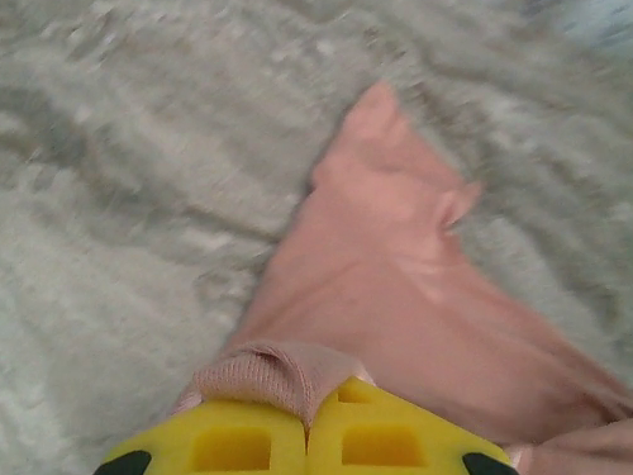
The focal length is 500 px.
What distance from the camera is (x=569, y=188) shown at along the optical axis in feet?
1.812

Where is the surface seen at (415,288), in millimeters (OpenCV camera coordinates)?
(86, 43, 436)

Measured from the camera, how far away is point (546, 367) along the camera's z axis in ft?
1.516

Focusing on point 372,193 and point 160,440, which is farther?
point 372,193

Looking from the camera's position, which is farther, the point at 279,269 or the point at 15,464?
the point at 279,269

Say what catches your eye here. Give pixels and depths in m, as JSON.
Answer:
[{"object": "cloth", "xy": [394, 290], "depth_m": 0.428}, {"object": "ribbed hem", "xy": [274, 373], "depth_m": 0.079}]

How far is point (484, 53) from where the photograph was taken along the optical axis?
570mm

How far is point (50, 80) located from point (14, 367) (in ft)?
0.702

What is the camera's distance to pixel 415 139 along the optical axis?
48.9 cm

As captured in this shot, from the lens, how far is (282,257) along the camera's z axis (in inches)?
15.68

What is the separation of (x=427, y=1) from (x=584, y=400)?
17.55 inches

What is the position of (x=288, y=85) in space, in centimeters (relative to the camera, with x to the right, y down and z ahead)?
(-2.7, -14.0, 45.3)

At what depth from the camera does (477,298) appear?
459 mm

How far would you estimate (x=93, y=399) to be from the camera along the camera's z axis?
1.045 feet

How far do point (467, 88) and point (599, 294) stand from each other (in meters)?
0.255

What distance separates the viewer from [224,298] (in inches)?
14.61

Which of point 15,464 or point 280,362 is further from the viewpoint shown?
point 15,464

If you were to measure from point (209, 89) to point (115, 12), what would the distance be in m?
0.104
